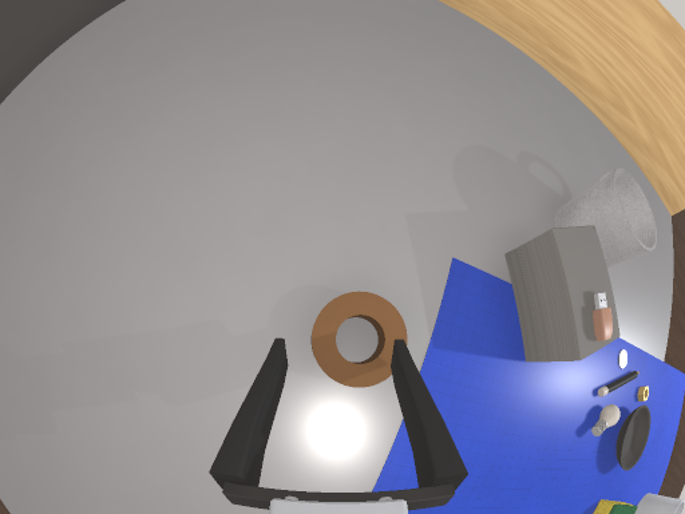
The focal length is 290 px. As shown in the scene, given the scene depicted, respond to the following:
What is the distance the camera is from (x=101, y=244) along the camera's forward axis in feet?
0.631

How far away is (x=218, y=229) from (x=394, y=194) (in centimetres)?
14.4

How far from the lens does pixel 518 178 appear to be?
0.869 ft

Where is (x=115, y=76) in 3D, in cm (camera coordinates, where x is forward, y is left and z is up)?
(25.0, 29.8, 23.7)

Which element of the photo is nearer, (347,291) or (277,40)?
(347,291)

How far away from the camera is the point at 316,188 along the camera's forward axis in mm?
230

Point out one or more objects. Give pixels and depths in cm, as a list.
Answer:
- box [561, 293]: 16.8 cm
- pen [617, 383]: 20.1 cm
- USB stick [602, 317]: 14.7 cm
- bulb [606, 419]: 17.9 cm
- coin [622, 359]: 21.8 cm

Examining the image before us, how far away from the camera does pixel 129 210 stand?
0.204m

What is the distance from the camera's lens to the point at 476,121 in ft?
0.925

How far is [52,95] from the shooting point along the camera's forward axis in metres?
0.234

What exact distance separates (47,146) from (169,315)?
300mm

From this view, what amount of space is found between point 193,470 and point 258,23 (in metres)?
0.496

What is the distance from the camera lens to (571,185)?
0.280 m

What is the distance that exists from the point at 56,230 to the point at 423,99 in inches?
15.98

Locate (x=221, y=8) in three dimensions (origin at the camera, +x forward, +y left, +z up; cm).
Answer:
(30.9, 18.7, 38.3)

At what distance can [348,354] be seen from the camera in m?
0.196

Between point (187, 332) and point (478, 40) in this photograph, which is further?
point (478, 40)

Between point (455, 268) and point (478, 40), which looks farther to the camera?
point (478, 40)
